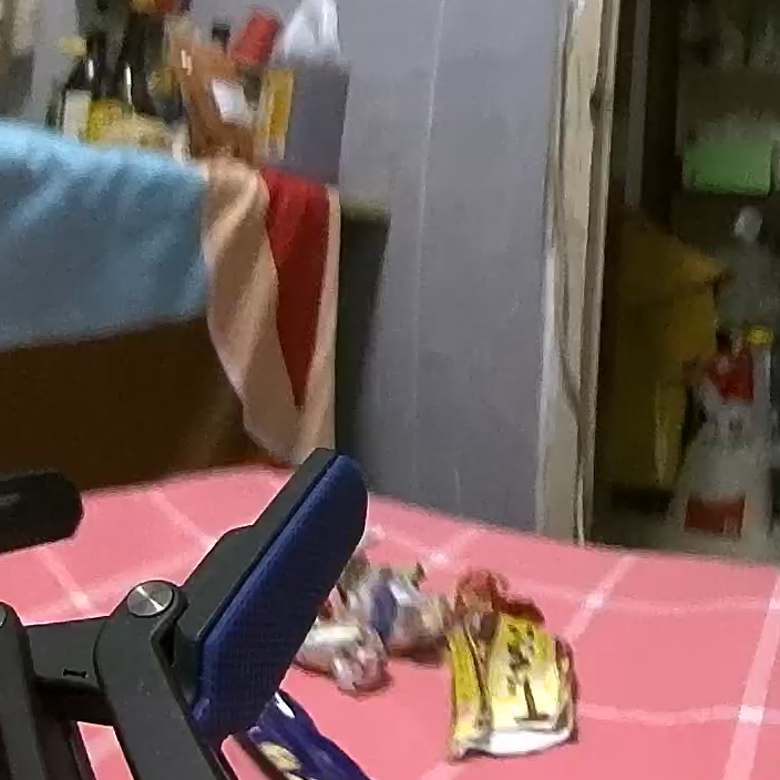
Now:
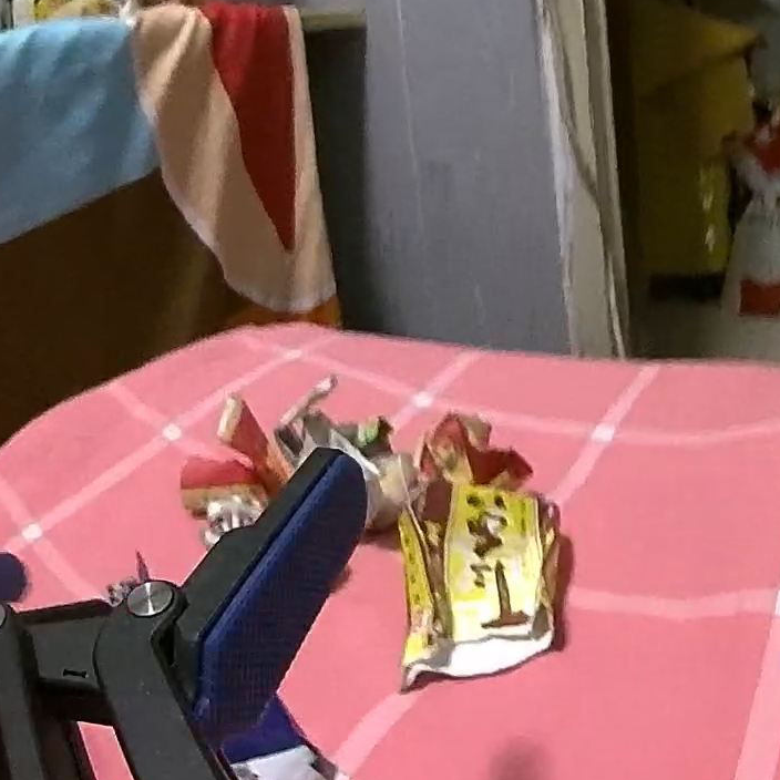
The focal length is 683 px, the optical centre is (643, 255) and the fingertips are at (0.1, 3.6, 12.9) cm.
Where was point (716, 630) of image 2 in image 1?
[693, 731]
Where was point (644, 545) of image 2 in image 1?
[633, 676]
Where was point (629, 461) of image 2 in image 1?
[617, 621]
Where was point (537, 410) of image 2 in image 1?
[540, 577]
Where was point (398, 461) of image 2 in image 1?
[434, 600]
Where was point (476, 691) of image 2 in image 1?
[511, 766]
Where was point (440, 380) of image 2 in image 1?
[453, 544]
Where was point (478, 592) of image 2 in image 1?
[511, 697]
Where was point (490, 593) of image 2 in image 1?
[520, 699]
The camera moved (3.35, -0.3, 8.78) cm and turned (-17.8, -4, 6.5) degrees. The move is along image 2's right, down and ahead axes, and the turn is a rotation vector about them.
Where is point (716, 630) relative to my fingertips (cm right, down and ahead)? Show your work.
Same point in image 1: (693, 731)
Lens distortion: too large to triangulate
Depth: about 18.2 cm
Right of the camera: about 2.2 cm
Down from the camera: about 11.3 cm
From the fingertips = (right, down, depth) - fingertips = (2.2, 11.3, 18.2) - (0.1, 3.6, 12.9) = (2.1, 7.7, 5.3) cm
If I closed now, would that point be between the fingertips? no
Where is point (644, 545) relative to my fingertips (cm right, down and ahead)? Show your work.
Same point in image 1: (633, 676)
Lens distortion: too large to triangulate
Depth: about 23.3 cm
Right of the camera: about 0.0 cm
Down from the camera: about 10.6 cm
From the fingertips = (right, down, depth) - fingertips = (0.0, 10.6, 23.3) - (0.1, 3.6, 12.9) = (-0.1, 7.0, 10.4) cm
If I closed now, would that point be between the fingertips? no
